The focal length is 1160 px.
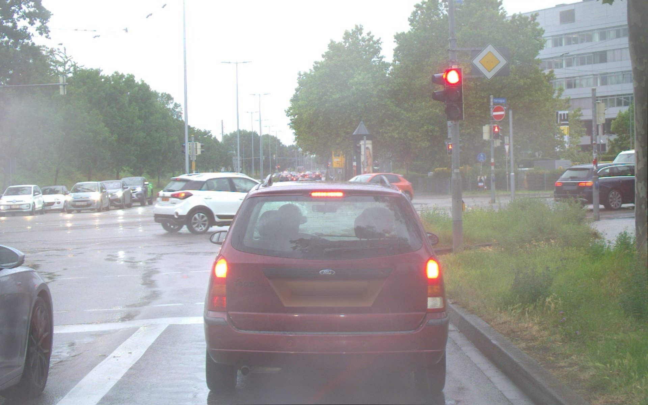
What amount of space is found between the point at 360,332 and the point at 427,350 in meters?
0.43

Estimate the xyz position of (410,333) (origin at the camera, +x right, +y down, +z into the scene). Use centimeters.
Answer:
(56, 85, 730)

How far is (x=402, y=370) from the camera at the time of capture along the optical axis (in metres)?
7.28

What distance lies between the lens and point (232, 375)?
743 centimetres

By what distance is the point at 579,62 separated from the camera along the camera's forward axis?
8.22 metres

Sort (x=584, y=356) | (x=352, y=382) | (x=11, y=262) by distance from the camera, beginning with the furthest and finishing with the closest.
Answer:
1. (x=584, y=356)
2. (x=352, y=382)
3. (x=11, y=262)

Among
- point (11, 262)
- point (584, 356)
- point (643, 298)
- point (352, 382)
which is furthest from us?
point (643, 298)

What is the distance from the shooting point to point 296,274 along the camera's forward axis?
728cm

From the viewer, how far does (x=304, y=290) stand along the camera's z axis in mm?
7289

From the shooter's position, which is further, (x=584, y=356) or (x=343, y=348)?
(x=584, y=356)

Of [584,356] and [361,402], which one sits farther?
[584,356]

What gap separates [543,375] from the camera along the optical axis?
8282 millimetres

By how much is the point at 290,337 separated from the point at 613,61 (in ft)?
10.00

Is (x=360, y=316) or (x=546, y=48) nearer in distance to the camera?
(x=360, y=316)

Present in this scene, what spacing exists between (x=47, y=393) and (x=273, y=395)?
1.57m

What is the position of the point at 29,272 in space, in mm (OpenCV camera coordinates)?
(-1924, 482, 7622)

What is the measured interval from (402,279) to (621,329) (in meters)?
2.86

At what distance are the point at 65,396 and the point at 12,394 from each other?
2.44 ft

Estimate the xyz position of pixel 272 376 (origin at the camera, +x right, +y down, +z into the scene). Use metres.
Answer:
(-0.32, 1.16, 7.56)

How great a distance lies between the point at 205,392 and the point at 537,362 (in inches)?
103

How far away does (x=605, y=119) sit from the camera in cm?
819

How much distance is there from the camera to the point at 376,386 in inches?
315

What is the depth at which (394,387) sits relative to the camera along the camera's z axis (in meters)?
7.34
